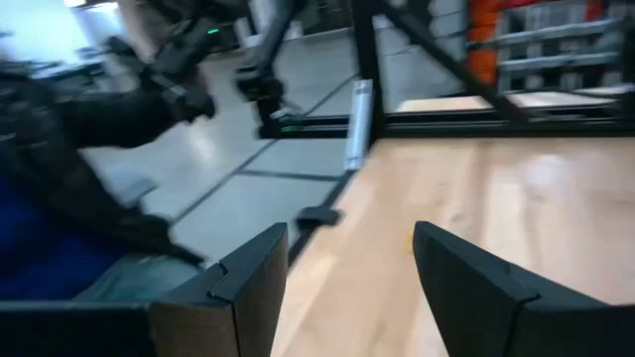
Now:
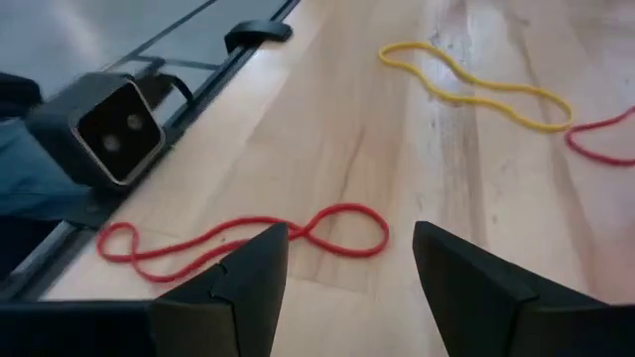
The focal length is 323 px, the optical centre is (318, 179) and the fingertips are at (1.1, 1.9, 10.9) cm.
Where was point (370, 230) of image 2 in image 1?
out of view
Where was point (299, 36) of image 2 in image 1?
[344, 221]
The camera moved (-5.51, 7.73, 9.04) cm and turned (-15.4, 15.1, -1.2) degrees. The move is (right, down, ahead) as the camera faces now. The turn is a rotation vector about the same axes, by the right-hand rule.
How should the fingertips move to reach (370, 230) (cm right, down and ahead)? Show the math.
Same point in image 1: out of view, so can't triangulate
Depth ≈ 15.6 cm
Right of the camera = (x − centre x) × depth ÷ focal length = (370 − 318) × 15.6 ÷ 323 = 2.5 cm
Down from the camera = (y − centre y) × depth ÷ focal length = (230 − 179) × 15.6 ÷ 323 = 2.5 cm
Offset = (right, down, depth) − fingertips = (2.5, 2.5, 15.6) − (1.1, 1.9, 10.9) = (1.4, 0.6, 4.7) cm
Would the fingertips close on that exact spot? no
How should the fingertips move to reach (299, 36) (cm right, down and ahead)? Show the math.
Same point in image 1: (344, 221)
Lens distortion: small
Corrected for the turn = (344, 221) rotated by (15.4, -15.1, 1.2) degrees = (258, 133)
Parallax in y = 133 − 36 = 97 px
Pixels from centre = 133 − 179 = -46 px
Depth = (focal length × move down − pixels from centre × move ahead) ÷ parallax = (323 × 7.73 − (-46) × 9.04) ÷ 97 = (2496.79 − (-415.84)) ÷ 97 = 2912.63 ÷ 97 = 30.0 cm
Right of the camera ≈ -1.9 cm
Down from the camera ≈ -13.5 cm
Offset = (right, down, depth) − fingertips = (-1.9, -13.5, 30.0) − (1.1, 1.9, 10.9) = (-3.0, -15.4, 19.1) cm
Would the fingertips close on that exact spot? no
